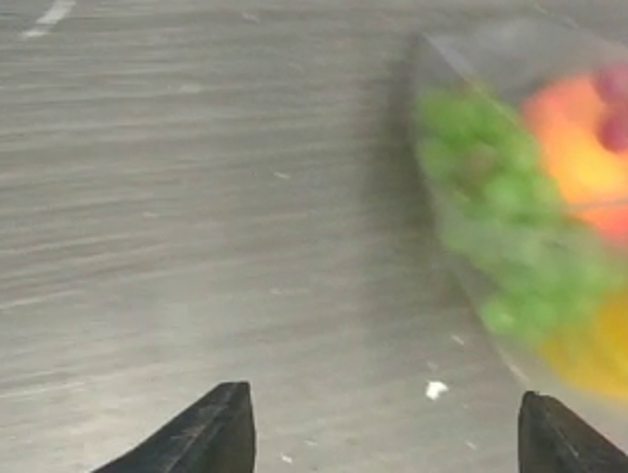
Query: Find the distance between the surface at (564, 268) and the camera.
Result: 36.3 centimetres.
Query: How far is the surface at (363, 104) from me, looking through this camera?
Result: 40.5 centimetres.
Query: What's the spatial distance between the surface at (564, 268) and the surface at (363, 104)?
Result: 12.1 centimetres.
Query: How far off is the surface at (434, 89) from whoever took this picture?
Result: 41.6 centimetres.
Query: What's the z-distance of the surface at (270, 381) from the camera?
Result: 39.1 centimetres.
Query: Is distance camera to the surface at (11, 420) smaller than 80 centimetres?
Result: Yep.
